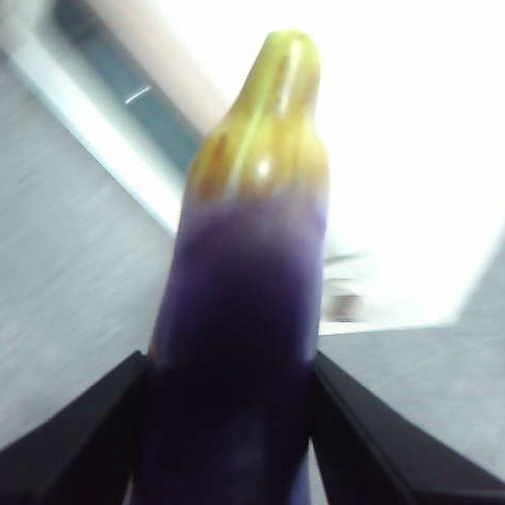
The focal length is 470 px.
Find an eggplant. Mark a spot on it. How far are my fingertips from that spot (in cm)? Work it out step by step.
Where the fingertips would meet: at (225, 364), depth: about 12.3 cm
Eggplant: at (224, 437), depth: about 9.5 cm
Forward = object depth - fingertip depth = 9.5 - 12.3 = -2.8 cm
Right of the fingertips: about 0.0 cm
Down from the fingertips: about 0.8 cm
Straight-line distance = sqrt(forward^2 + right^2 + down^2) = sqrt((-2.8)^2 + 0.0^2 + 0.8^2) = 2.9 cm
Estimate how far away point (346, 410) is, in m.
0.088
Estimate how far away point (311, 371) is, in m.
0.106
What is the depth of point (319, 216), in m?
0.105
